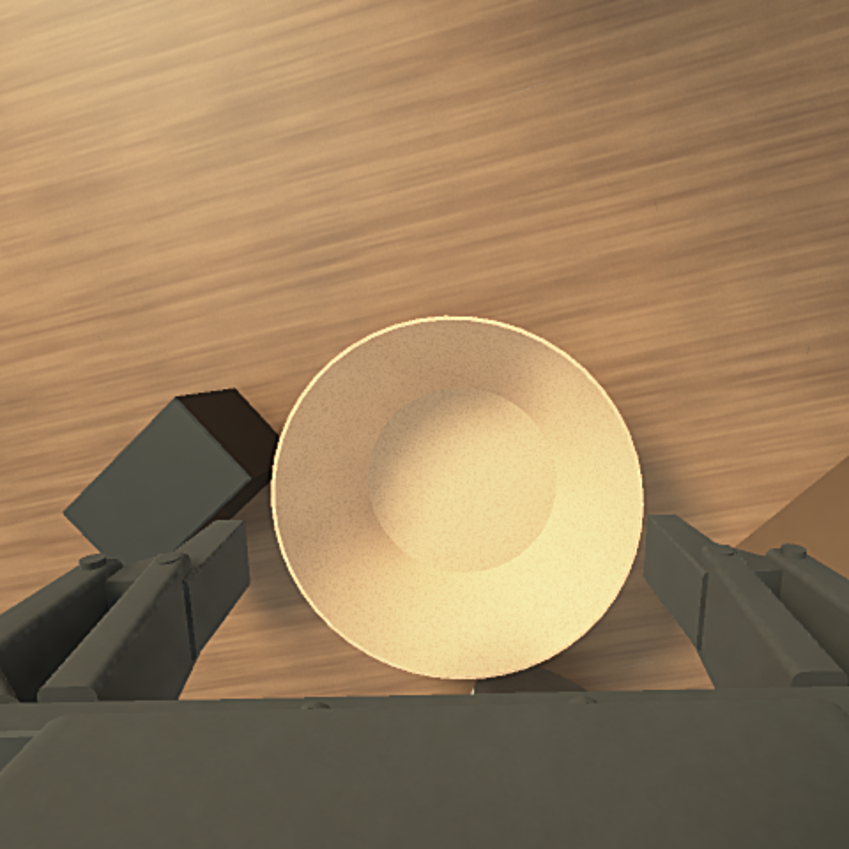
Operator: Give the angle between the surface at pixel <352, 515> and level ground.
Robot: 51°
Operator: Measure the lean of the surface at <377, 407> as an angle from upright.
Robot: 39°
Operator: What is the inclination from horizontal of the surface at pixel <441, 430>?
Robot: 0°
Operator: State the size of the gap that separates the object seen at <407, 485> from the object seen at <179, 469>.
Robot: 0.5 cm
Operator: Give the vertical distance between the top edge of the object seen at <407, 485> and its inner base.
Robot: 3.5 cm
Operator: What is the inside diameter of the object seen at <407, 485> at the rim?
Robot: 13.0 cm
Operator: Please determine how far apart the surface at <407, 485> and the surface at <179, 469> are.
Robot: 8.6 cm
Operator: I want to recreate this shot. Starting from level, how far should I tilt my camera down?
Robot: 78°
